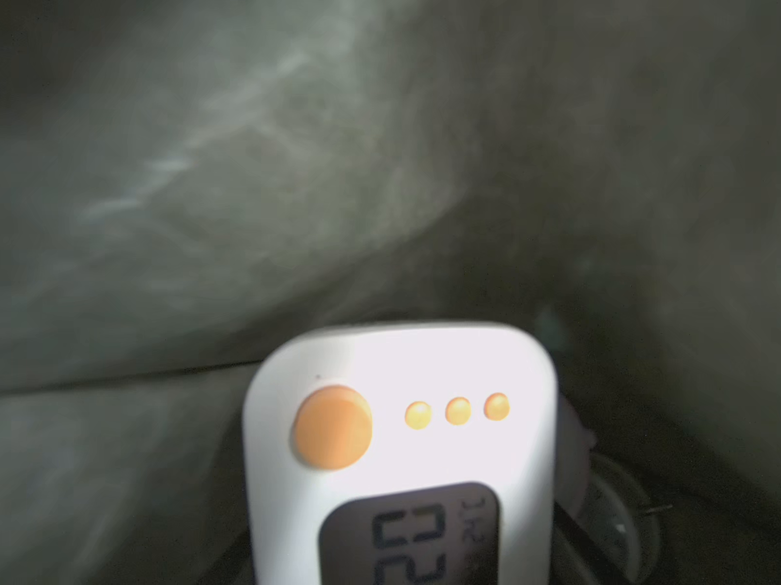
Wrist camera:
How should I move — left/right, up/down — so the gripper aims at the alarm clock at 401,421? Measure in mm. Right: 3 millimeters / up: 39 millimeters.
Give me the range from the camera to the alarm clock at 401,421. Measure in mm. 65 millimeters.
